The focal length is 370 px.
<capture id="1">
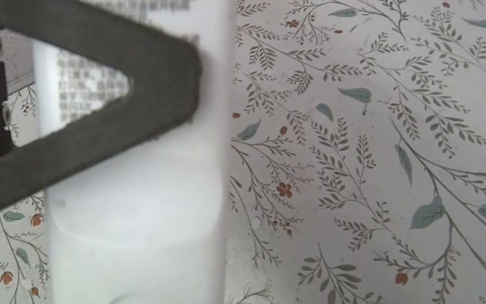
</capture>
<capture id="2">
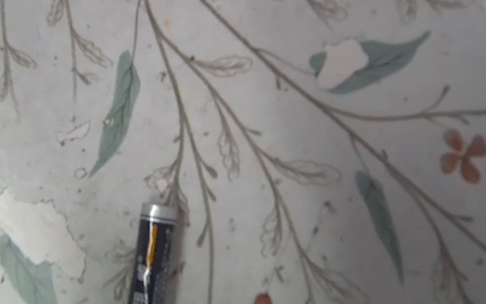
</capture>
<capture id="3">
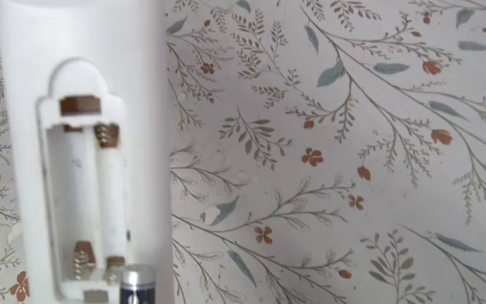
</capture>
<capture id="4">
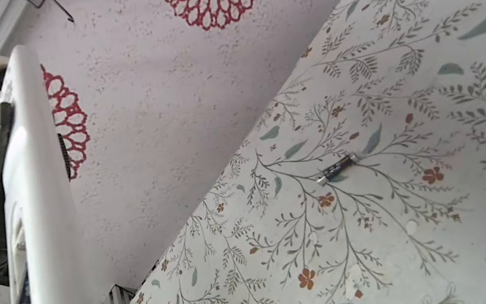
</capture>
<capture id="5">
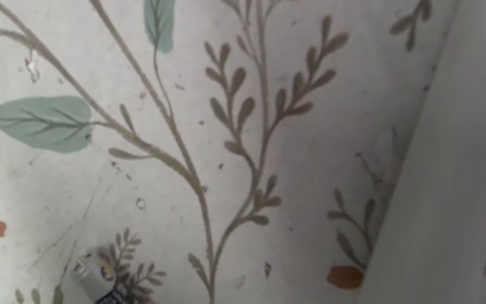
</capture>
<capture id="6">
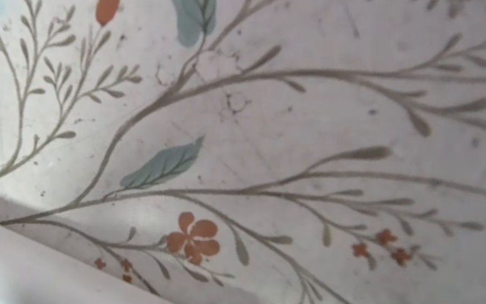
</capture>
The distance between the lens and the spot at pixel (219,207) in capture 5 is 106 mm.
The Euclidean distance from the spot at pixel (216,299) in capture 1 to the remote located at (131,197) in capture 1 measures 33 mm.
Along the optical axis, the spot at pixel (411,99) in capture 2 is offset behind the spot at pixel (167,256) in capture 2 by 26 mm.
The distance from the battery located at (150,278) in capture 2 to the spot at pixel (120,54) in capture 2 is 61 mm.
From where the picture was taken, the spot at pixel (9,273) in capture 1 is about 288 mm away.
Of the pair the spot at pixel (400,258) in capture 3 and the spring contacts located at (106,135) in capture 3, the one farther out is the spot at pixel (400,258) in capture 3.
